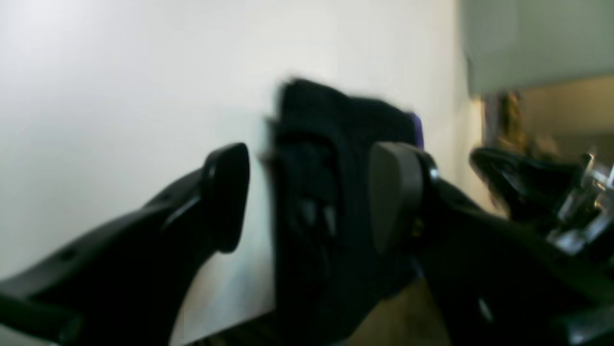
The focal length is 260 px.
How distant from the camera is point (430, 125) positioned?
397 millimetres

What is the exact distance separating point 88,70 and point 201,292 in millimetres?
141

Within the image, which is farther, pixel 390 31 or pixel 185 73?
pixel 390 31

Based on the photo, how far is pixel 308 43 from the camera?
9.14 inches

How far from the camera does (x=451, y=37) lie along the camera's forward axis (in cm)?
45.7

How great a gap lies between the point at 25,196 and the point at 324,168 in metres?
0.169

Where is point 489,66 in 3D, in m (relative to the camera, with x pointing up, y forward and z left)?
(0.205, 0.486, -0.333)

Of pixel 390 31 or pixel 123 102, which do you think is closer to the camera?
pixel 123 102

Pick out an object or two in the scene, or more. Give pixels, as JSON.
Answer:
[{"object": "shirt", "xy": [346, 110]}]

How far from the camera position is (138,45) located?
14.6cm

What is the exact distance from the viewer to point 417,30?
371 mm

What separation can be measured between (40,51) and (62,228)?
0.084 metres

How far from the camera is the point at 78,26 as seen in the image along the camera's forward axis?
0.424 feet

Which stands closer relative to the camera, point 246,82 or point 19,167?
point 19,167

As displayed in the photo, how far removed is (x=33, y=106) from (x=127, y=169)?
46mm

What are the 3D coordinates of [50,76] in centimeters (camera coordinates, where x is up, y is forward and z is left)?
(4.7, 12.1, 12.4)

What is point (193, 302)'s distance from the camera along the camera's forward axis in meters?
0.165

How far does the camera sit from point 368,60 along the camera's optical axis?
0.291 metres
